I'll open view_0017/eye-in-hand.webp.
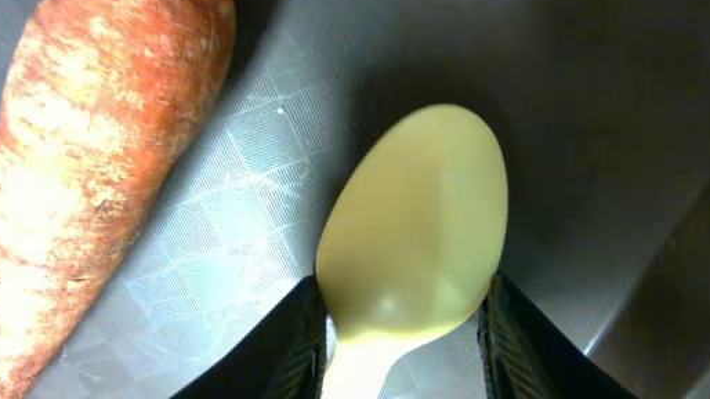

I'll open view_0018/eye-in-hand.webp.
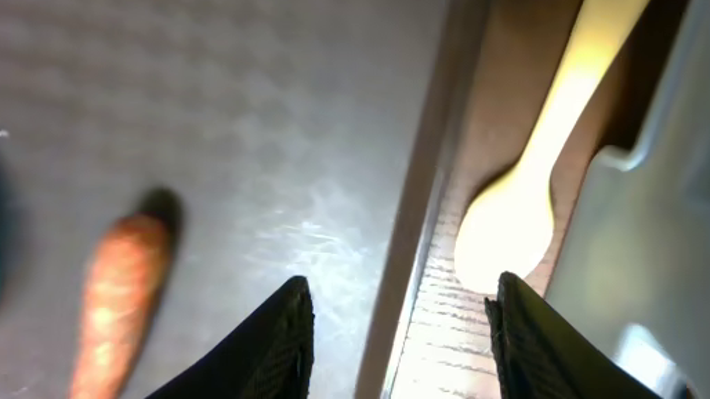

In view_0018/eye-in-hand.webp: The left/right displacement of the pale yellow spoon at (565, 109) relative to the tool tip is 0.064 m right.
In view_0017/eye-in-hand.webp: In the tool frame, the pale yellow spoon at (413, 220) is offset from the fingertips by 0.004 m right, 0.026 m up and 0.003 m back.
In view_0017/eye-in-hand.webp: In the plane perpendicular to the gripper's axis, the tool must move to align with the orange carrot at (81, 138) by 0.043 m left and 0.047 m up.
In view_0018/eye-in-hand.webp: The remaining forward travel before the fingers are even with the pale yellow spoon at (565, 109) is 0.088 m.
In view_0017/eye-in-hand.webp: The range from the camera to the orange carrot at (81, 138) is 0.061 m.
